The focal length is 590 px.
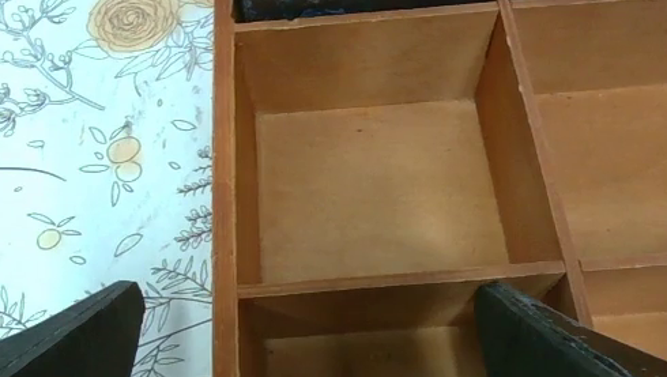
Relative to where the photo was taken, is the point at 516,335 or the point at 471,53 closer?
the point at 516,335

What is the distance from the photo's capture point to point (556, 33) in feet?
0.633

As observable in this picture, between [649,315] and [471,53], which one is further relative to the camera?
[471,53]

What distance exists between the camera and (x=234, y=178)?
0.539ft

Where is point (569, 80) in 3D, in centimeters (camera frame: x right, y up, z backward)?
(8.2, 3.7, -21.1)

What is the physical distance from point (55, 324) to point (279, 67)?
0.382 feet

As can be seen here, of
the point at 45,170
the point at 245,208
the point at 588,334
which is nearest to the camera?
the point at 588,334

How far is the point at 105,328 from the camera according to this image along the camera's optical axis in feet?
0.404

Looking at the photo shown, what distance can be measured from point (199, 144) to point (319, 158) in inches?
1.86

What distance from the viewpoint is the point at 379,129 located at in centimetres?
21.2

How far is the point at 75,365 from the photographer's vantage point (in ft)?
0.350

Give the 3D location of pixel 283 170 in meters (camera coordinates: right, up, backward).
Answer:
(-0.017, 0.006, -0.205)

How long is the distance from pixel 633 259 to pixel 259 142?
12.3 centimetres

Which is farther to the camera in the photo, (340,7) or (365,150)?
(365,150)

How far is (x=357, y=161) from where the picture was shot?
206 millimetres

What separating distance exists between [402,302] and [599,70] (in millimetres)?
112

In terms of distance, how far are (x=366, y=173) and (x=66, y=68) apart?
5.24 inches

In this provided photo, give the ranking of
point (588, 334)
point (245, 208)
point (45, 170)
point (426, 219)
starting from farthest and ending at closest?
point (45, 170), point (426, 219), point (245, 208), point (588, 334)

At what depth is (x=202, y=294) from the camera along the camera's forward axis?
0.193 m

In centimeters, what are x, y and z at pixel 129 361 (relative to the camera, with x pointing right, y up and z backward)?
(-4.9, -4.2, -13.8)

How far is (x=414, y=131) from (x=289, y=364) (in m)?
0.092

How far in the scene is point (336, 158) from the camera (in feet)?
0.678

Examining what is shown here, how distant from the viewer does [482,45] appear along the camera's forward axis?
0.196m
